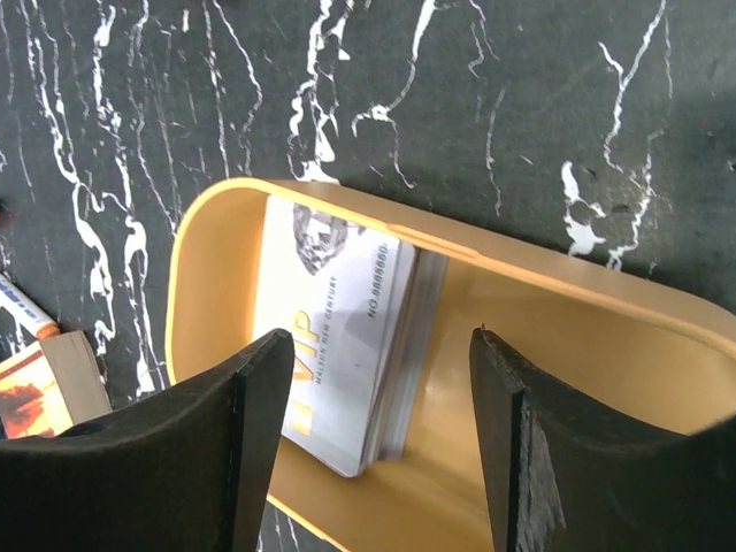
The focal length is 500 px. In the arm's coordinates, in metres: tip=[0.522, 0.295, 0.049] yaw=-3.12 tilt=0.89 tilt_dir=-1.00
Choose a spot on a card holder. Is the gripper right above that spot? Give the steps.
Card holder: at (652, 350)
Going straight down, the gripper lands at: (385, 337)
Offset right in the picture ~ 0.072 m
Offset up in the picture ~ 0.000 m
Picture right, in the arm's axes = (cos(yaw), sin(yaw)) = (cos(-3.12), sin(-3.12)) = (-1.000, -0.022)
Picture up, in the arm's axes = (-sin(yaw), cos(yaw)) = (0.022, -1.000)
Move = offset right * picture right + offset up * picture up = 0.072 * (-1.000, -0.022) + 0.000 * (0.022, -1.000) = (-0.072, -0.002) m
Goal = tip + move = (0.522, 0.295) + (-0.072, -0.002) = (0.450, 0.293) m
Distance to move = sqrt((-0.072)**2 + (-0.002)**2) = 0.072 m
Lined up (within 0.02 m)? 0.072 >= 0.02, so no
